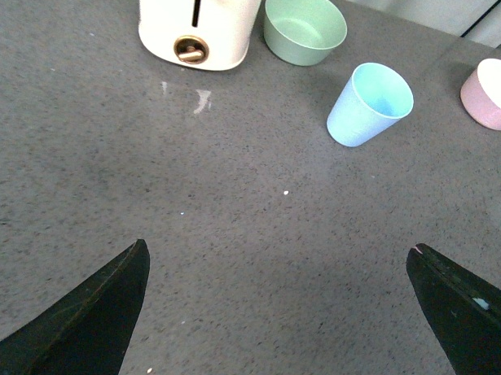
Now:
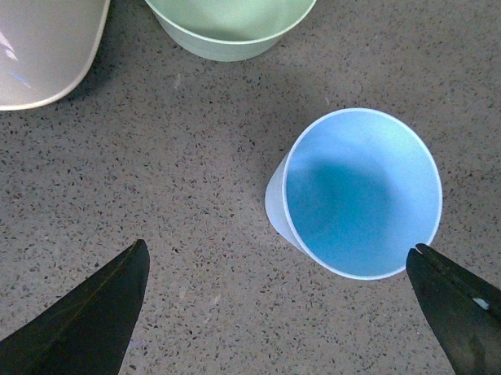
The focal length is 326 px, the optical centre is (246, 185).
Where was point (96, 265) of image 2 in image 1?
[248, 145]
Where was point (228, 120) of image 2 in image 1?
[303, 91]
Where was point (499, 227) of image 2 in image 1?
[447, 154]
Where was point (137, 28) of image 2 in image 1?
[256, 48]
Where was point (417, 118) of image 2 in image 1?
hidden
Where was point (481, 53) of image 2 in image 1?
[421, 76]
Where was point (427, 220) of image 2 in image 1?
[409, 103]
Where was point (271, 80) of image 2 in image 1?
[321, 76]
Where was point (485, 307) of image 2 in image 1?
on the gripper
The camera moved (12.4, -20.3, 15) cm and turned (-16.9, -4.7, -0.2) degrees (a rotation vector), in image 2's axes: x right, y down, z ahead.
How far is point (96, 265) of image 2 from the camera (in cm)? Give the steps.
In image 1: (248, 145)
Lens distortion: small
Corrected for the turn = (248, 145) rotated by (16.9, 4.7, 0.2) degrees = (277, 40)
Disparity in y = 40 - 265 = -225 px
Pixels from centre = 40 - 185 = -145 px
Depth = (focal length * move down - pixels from centre * move ahead) / disparity = (326 * (-20.3) - (-145) * 15) / (-225) = (-6617.8 - (-2175)) / (-225) = -4442.8 / (-225) = 19.7 cm
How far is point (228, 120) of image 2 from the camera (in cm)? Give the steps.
In image 1: (303, 91)
Lens distortion: small
Corrected for the turn = (303, 91) rotated by (16.9, 4.7, 0.2) degrees = (342, -30)
Disparity in y = -30 - 120 = -150 px
Pixels from centre = -30 - 185 = -215 px
Depth = (focal length * move down - pixels from centre * move ahead) / disparity = (326 * (-20.3) - (-215) * 15) / (-150) = (-6617.8 - (-3225)) / (-150) = -3392.8 / (-150) = 22.6 cm
